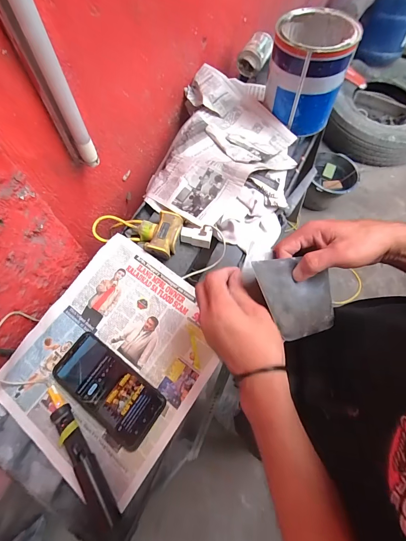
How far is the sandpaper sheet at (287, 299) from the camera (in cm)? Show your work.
Edge pixels: (286, 258), (310, 336)
Physical span parallel to the image plane: about 10.4 cm
Span in the image = sqrt((310 - 286)^2 + (336 - 258)^2) = 82 px
Focal length: about 290 px
Depth = focal length * physical span / span in the image = 290 * 10.4 / 82 = 36.8 cm
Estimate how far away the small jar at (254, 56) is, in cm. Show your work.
Edge pixels: (270, 35), (240, 75)
Physical span parallel to the image plane: about 13.5 cm
Span in the image = sqrt((270 - 240)^2 + (75 - 35)^2) = 50 px
Depth = focal length * physical span / span in the image = 290 * 13.5 / 50 = 78.3 cm
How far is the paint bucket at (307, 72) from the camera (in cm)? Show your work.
Edge pixels: (339, 10), (291, 131)
Physical span parallel to the image plane: about 28.1 cm
Span in the image = sqrt((339 - 291)^2 + (131 - 10)^2) = 130 px
Depth = focal length * physical span / span in the image = 290 * 28.1 / 130 = 62.7 cm
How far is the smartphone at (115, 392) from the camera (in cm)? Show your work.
Edge pixels: (64, 355), (150, 430)
Physical span parallel to the image plane: about 17.5 cm
Span in the image = sqrt((150 - 64)^2 + (430 - 355)^2) = 114 px
Depth = focal length * physical span / span in the image = 290 * 17.5 / 114 = 44.5 cm
